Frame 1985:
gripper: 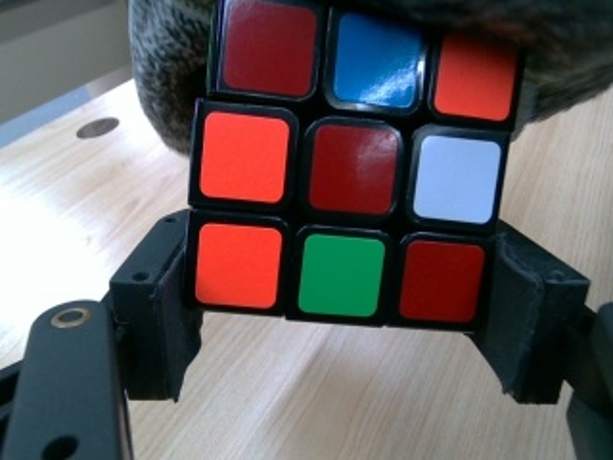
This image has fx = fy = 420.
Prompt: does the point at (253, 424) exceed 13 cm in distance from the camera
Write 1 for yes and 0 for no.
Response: 1

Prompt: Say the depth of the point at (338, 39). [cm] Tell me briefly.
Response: I'd estimate 7.6 cm.

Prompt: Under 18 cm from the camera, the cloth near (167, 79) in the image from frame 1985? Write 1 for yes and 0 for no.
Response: 1

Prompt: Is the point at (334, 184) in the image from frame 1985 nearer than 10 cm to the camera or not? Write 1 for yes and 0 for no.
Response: 1

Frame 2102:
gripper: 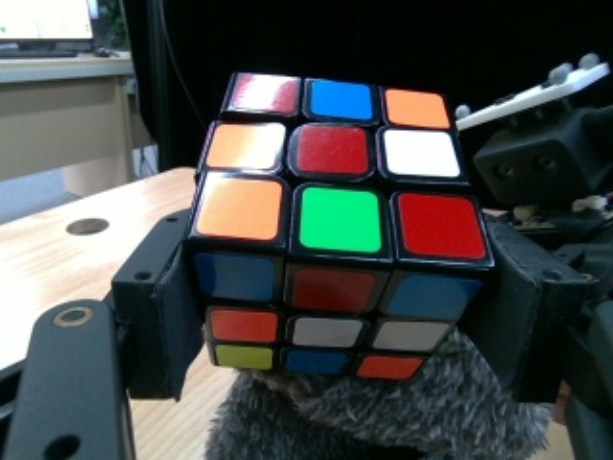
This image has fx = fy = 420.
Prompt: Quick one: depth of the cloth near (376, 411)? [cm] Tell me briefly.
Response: 13.6 cm from the camera.

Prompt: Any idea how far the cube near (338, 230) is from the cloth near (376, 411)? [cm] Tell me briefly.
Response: It comes to 8.1 cm.

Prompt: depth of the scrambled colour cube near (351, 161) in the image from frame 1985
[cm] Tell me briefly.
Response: Depth: 8.0 cm.

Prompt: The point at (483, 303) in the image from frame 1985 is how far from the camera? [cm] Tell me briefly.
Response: Around 8.8 cm.

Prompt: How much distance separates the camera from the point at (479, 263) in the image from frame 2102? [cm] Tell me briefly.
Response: Its depth is about 8.3 cm.

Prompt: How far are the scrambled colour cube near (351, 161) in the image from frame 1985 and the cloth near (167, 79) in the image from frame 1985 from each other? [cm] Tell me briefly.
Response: approx 6.6 cm

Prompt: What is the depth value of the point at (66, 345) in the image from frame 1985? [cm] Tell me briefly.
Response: Roughly 6.2 cm from the viewpoint.

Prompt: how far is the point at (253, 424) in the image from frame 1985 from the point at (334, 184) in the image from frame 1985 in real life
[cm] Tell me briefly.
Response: Roughly 14.6 cm.

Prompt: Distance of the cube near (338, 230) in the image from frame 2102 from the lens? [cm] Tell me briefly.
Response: Around 8.2 cm.

